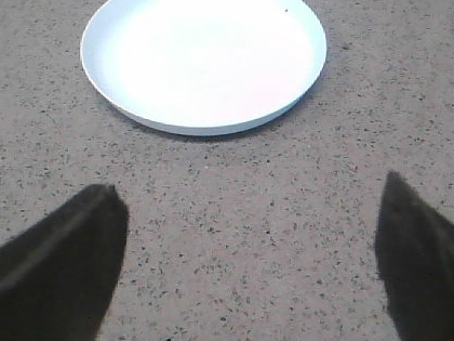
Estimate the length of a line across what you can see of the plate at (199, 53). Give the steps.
True size ≈ 18.1 cm
Edges: (81, 53), (325, 53)
Size in the image = 325 − 81 = 244 px
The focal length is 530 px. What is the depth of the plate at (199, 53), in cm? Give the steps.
Depth = focal length × true size ÷ size in the image = 530 × 18.1 ÷ 244 = 39.3 cm
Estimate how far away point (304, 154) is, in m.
0.355
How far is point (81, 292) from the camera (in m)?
0.092
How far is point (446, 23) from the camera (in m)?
0.462
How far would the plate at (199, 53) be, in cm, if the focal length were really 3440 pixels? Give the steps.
Depth = focal length × true size ÷ size in the image = 3440 × 18.1 ÷ 244 = 255.2 cm
